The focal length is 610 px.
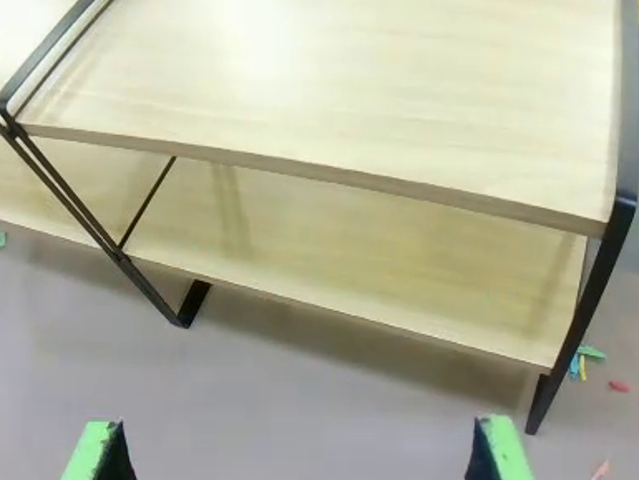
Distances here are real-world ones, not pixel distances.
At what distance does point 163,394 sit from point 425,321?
366mm

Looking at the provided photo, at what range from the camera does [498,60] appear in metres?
0.328

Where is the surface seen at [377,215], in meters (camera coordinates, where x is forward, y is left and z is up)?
(0.518, -0.050, 0.022)

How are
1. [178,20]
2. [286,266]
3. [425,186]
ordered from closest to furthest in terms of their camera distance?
[425,186] < [178,20] < [286,266]

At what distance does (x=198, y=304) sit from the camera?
733 millimetres

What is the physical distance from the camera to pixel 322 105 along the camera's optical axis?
1.112 ft

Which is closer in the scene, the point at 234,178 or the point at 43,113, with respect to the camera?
the point at 43,113

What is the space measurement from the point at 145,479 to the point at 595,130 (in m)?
0.566

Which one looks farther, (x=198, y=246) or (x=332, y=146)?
(x=198, y=246)

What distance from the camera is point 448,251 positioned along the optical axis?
476 mm

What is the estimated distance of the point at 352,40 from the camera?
1.198 feet

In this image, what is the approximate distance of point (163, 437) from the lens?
640 mm

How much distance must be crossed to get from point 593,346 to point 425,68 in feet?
1.188

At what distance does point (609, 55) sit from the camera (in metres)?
0.315

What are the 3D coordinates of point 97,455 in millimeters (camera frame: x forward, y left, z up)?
(112, 45, -44)

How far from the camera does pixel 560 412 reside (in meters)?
0.525

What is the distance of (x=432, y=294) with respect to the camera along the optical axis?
0.457 m

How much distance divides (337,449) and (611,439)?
0.872 ft

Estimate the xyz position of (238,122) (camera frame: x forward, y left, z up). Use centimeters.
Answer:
(35.1, 4.7, 7.0)

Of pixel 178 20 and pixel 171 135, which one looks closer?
pixel 171 135

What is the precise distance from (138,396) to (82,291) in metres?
0.218

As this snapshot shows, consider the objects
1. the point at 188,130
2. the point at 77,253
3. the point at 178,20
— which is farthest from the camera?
the point at 77,253

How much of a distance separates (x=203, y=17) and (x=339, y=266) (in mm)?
224
